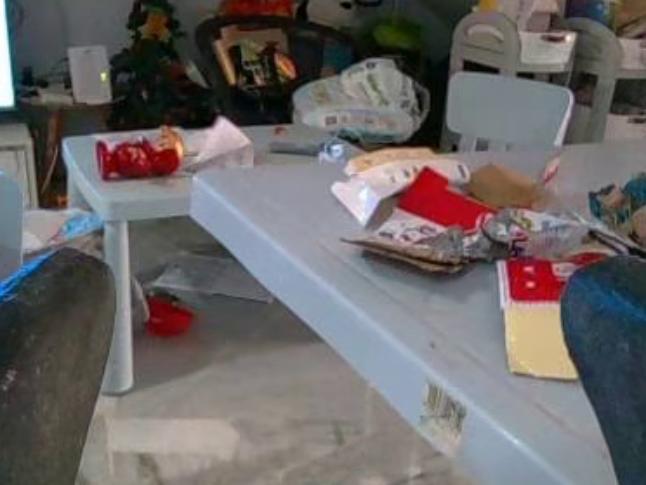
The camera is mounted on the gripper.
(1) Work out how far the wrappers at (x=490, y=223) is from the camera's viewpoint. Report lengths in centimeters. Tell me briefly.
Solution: Looking through the camera, the wrappers at (x=490, y=223) is about 52.5 centimeters away.
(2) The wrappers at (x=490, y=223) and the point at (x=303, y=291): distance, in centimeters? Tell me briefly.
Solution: A string stretched from the wrappers at (x=490, y=223) to the point at (x=303, y=291) would measure 14.6 centimeters.
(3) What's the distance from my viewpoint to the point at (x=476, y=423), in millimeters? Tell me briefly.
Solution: In this image, the depth of the point at (x=476, y=423) is roughly 372 millimeters.
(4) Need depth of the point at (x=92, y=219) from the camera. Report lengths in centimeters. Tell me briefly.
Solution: The distance between the lens and the point at (x=92, y=219) is 142.9 centimeters.
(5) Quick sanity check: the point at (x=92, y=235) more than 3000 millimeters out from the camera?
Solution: No
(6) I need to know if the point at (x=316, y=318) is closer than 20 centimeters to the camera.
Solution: No
